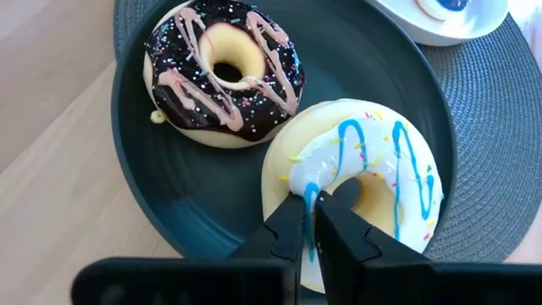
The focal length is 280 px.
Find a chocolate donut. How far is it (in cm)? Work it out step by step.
Location: (213, 30)
Opposite edges: (143, 74), (303, 74)
Apparent span = 303 − 143 = 160 px
Physical span ≈ 8.1 cm
Depth = focal length × physical span ÷ apparent span = 280 × 8.1 ÷ 160 = 14.2 cm
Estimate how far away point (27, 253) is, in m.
0.120
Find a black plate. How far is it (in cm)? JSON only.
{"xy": [195, 181], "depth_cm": 13.8}
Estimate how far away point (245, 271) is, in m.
0.034
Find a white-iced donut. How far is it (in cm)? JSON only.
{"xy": [349, 139], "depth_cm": 11.1}
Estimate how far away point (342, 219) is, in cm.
7.7
